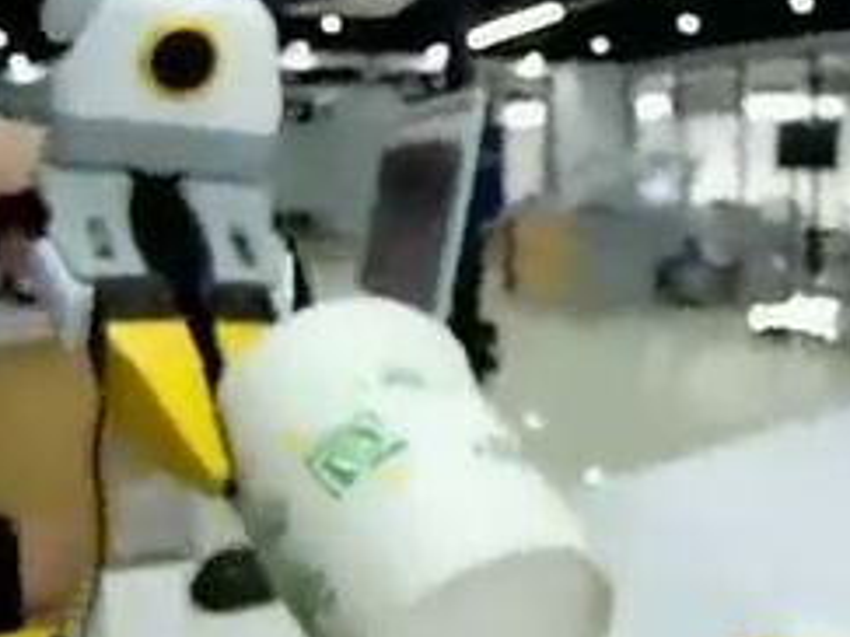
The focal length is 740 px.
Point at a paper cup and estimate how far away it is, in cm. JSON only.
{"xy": [442, 582], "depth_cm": 11.6}
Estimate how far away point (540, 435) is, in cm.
321.2
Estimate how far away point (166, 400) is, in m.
0.168
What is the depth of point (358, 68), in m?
6.146
